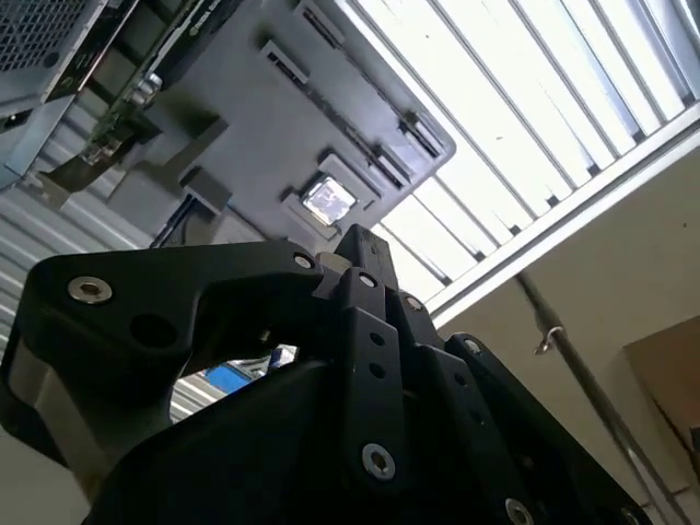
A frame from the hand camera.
Out of point (386, 263) and point (347, 428), which is closer in? Tell me briefly. Point (347, 428).
What is the distance between the camera and point (562, 263)? Tell me briefly. Depth: 107.1 cm.
Need depth of point (107, 265) from the camera. Tell me briefly. Looks like 7.8 cm.
Give the depth of point (459, 94) relative to the camera. Tell me briefly. Depth: 33.1 cm.
Please compute the straight-line distance between point (347, 428) and point (107, 265). Tell me briefly. Somewhere around 5.2 cm.
